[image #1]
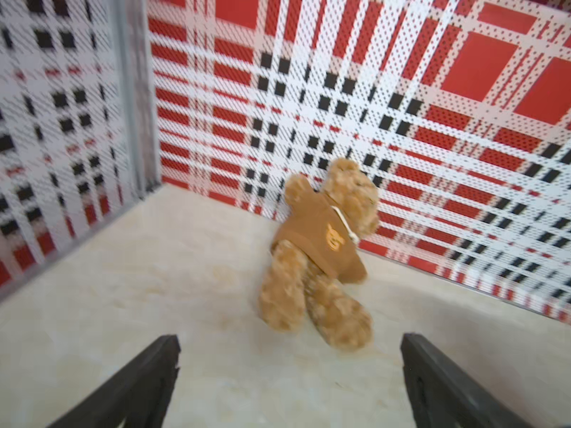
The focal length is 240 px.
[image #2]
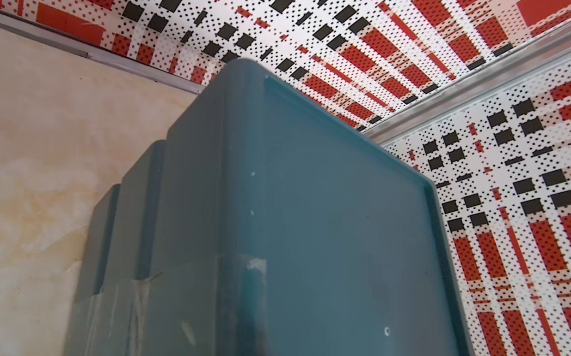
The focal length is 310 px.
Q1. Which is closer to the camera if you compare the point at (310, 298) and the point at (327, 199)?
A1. The point at (310, 298)

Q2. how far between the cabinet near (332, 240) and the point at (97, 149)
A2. 26 centimeters

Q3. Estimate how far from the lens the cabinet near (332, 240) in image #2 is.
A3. 15 centimeters

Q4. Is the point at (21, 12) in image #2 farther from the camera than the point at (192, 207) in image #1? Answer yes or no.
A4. No

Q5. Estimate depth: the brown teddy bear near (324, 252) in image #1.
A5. 36 centimeters

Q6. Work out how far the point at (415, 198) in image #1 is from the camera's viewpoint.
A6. 47 centimeters

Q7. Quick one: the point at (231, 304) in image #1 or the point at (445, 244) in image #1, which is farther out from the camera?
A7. The point at (445, 244) in image #1

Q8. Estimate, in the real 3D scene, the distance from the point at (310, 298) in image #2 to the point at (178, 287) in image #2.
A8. 5 centimeters

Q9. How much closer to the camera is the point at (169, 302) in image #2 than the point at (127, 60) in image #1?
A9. 30 centimeters

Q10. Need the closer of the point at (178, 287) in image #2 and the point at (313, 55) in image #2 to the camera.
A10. The point at (178, 287) in image #2

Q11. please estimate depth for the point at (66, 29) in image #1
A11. 32 centimeters

